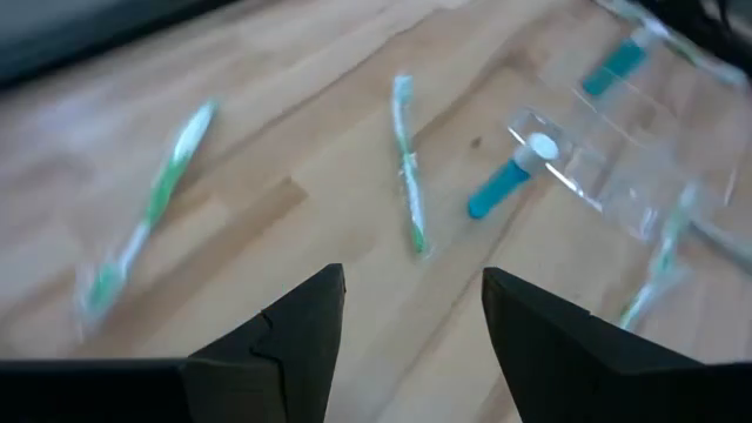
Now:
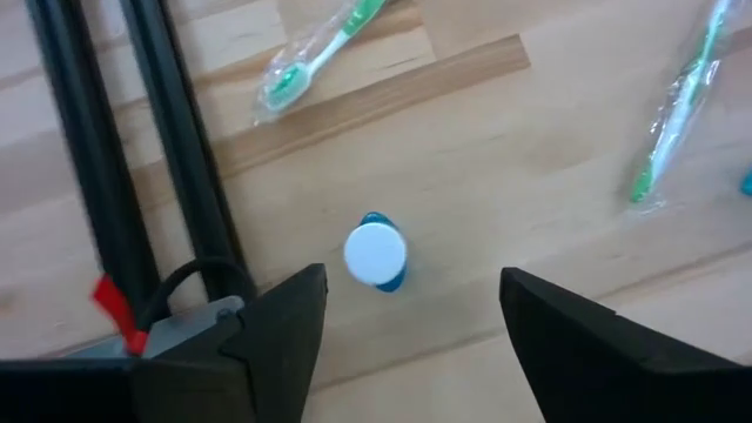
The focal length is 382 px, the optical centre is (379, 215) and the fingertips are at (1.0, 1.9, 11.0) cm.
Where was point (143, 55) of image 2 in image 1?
out of view
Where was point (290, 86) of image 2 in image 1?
[106, 285]
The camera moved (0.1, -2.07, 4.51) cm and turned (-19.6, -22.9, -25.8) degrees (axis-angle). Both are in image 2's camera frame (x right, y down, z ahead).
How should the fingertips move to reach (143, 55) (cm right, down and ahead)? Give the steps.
Same point in image 1: out of view, so can't triangulate
Estimated depth ≈ 22.0 cm
Right of the camera = (x - centre x) * depth / focal length = (143 - 379) * 22.0 / 382 = -13.6 cm
Down from the camera = (y - centre y) * depth / focal length = (55 - 215) * 22.0 / 382 = -9.2 cm
From the fingertips = (right, down, depth) - fingertips = (-13.6, -9.2, 22.0) - (1.0, 1.9, 11.0) = (-14.6, -11.1, 11.0) cm
If I closed now, would that point be between the fingertips? no
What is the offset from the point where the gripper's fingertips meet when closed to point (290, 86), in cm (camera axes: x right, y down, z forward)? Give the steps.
Same point in image 1: (106, 285)
Lens distortion: small, but the shift is too small to rely on once the turn is undone
Estimated depth ≈ 22.1 cm
Right of the camera = (x - centre x) * depth / focal length = (290 - 379) * 22.1 / 382 = -5.1 cm
Down from the camera = (y - centre y) * depth / focal length = (86 - 215) * 22.1 / 382 = -7.5 cm
From the fingertips = (right, down, depth) - fingertips = (-5.1, -7.5, 22.1) - (1.0, 1.9, 11.0) = (-6.1, -9.4, 11.1) cm
If I closed now, would that point be between the fingertips? no
